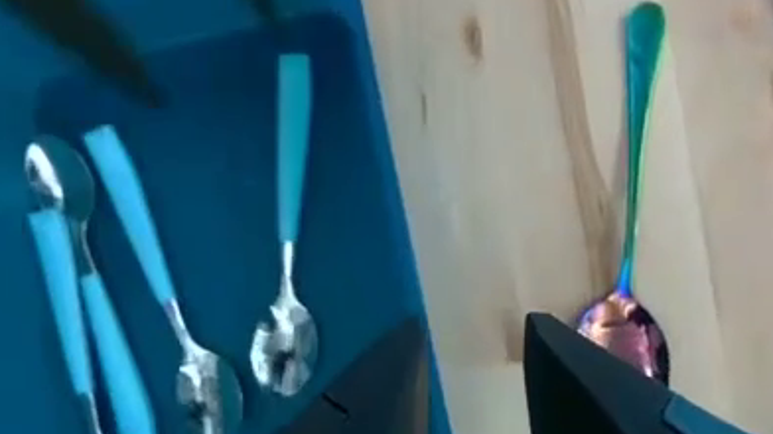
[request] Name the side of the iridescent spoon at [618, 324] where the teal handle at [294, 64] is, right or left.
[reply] left
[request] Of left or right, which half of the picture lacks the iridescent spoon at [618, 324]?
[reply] left
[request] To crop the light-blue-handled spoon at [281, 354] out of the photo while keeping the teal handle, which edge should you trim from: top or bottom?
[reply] bottom
